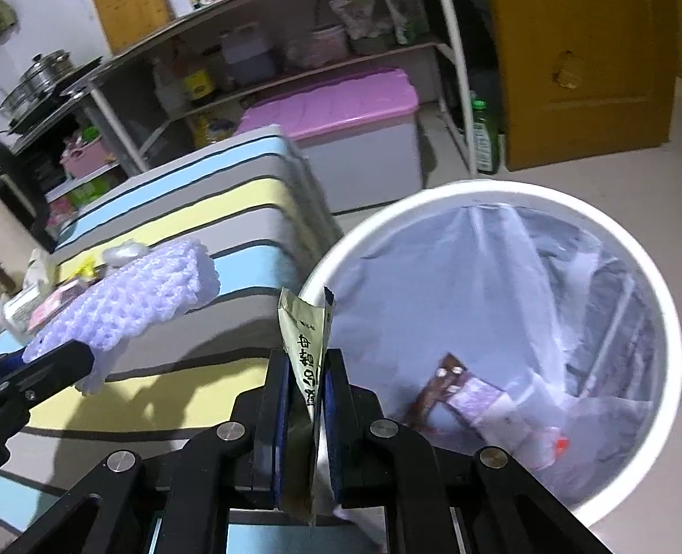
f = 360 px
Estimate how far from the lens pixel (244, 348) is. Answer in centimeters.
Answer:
About 21.9 cm from the camera.
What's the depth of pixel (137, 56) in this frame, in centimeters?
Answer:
98.0 cm.
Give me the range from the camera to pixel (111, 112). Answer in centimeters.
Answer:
The depth is 82.9 cm.
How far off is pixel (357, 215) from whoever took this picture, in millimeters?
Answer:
It's roughly 1060 mm from the lens.
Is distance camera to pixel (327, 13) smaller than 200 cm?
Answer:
yes
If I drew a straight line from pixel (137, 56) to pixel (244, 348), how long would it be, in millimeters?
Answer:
1345 mm
